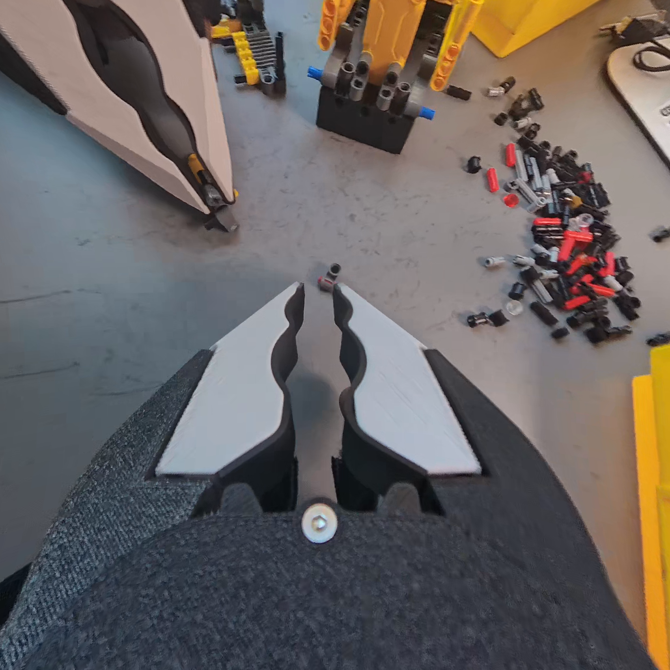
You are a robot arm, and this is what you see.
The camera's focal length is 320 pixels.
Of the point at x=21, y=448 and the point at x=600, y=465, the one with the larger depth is the point at x=600, y=465.
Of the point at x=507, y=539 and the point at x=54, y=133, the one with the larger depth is the point at x=54, y=133.
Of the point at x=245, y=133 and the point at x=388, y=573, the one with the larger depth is the point at x=245, y=133.
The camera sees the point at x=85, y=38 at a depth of 11.2 centimetres.
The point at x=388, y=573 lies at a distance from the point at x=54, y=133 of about 25.3 centimetres.
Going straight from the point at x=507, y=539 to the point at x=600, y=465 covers 16.0 centimetres.
